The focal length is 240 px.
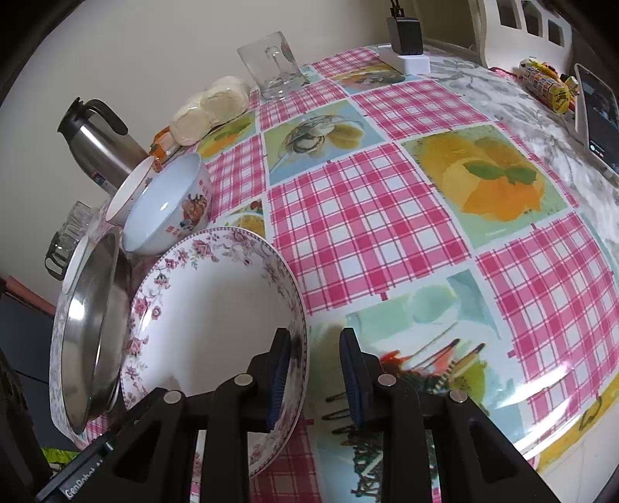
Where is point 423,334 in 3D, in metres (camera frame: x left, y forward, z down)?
(-0.058, 0.113, 0.033)

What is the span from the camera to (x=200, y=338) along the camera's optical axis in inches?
6.13

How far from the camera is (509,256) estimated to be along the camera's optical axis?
4.31 inches

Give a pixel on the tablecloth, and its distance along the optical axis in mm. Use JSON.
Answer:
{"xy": [387, 232], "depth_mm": 146}

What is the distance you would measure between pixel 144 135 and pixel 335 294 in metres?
0.657

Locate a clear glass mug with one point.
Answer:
(273, 66)

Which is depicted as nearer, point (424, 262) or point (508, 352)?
point (508, 352)

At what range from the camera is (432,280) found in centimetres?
12.4

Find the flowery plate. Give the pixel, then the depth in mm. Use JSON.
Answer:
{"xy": [217, 321], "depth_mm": 157}

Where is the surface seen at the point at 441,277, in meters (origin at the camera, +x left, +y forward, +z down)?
(-0.073, 0.122, 0.003)

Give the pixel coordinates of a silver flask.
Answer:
(99,145)

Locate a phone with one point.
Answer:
(598, 116)

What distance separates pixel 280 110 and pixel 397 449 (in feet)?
1.192

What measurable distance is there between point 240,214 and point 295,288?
0.120 metres

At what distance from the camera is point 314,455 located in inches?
4.05

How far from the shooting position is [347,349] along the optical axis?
9.5 centimetres

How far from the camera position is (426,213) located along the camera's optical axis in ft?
0.463

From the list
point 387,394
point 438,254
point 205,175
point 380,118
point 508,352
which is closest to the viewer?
point 387,394

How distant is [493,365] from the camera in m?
0.091

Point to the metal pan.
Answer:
(91, 337)

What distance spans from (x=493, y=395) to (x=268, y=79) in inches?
18.63

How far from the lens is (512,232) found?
0.372 ft

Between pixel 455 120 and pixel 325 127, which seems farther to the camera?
pixel 325 127
